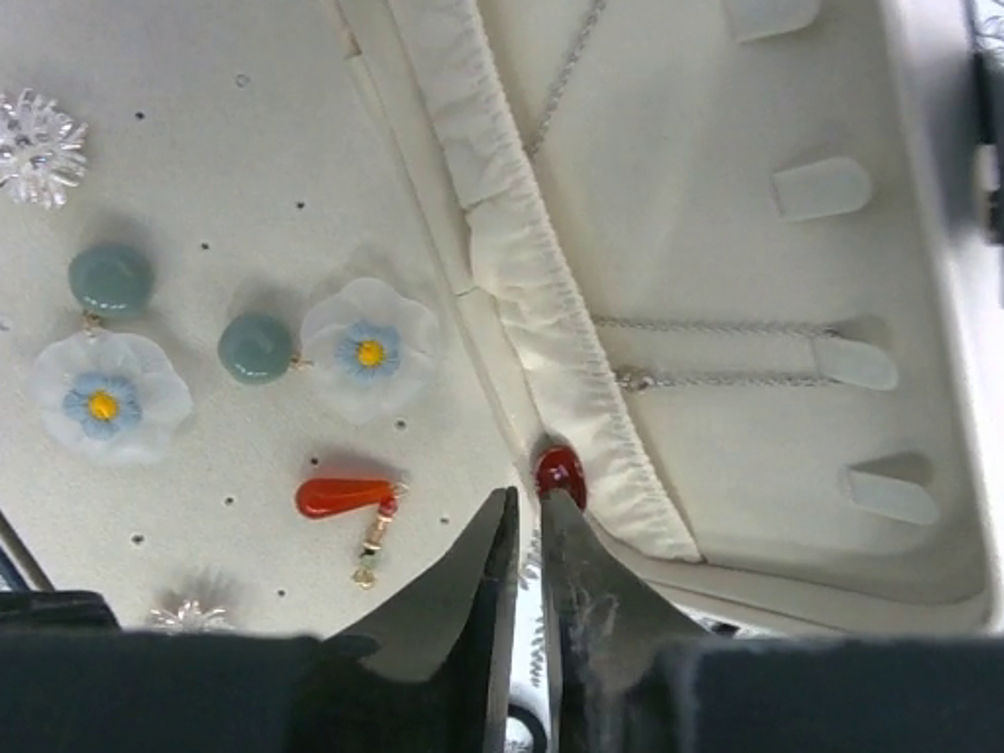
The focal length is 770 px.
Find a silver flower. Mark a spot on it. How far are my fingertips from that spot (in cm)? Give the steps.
Where the fingertips would meet: at (531, 508), depth ≈ 14.9 cm
Silver flower: at (28, 144), depth ≈ 14.0 cm
Forward = object depth − fingertip depth = 14.0 − 14.9 = -0.9 cm
Right of the fingertips ≈ -9.3 cm
Down from the fingertips ≈ -6.8 cm
Straight-line distance = √(forward² + right² + down²) = √((-0.9)² + (-9.3)² + (-6.8)²) = 11.6 cm
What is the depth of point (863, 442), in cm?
12.5
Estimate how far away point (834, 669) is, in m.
0.034
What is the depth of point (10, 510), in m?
0.158
